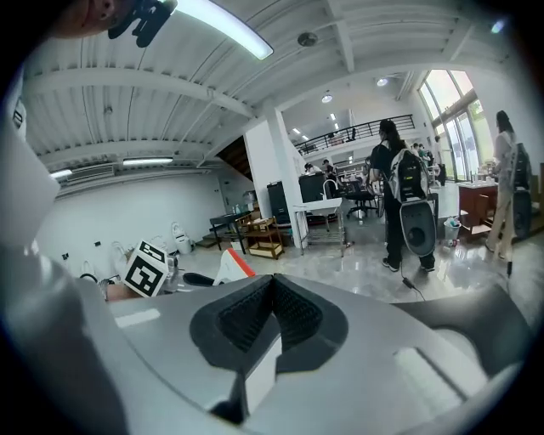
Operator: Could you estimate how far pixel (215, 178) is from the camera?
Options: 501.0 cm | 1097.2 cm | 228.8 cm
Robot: 501.0 cm
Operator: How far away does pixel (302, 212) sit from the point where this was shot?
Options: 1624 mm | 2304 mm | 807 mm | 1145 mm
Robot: 2304 mm
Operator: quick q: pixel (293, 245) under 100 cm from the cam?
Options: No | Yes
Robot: No
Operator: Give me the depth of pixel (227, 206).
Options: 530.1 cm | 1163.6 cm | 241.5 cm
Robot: 530.1 cm
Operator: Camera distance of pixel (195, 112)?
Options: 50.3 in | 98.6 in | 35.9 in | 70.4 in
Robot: 70.4 in
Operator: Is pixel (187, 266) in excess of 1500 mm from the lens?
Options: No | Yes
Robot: Yes
